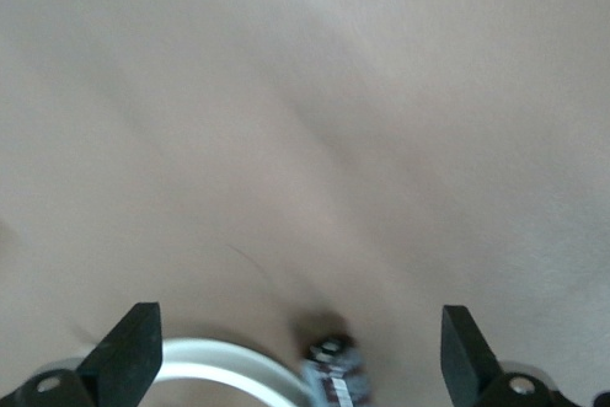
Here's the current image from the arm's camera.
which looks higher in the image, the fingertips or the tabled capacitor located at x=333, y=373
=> the fingertips
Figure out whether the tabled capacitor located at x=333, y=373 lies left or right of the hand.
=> right
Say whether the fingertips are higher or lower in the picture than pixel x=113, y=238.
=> lower
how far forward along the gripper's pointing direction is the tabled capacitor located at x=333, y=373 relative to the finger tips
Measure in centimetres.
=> approx. 6.3 cm
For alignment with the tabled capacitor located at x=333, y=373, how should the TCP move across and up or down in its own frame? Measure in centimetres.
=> right by 1.2 cm and down by 5.2 cm
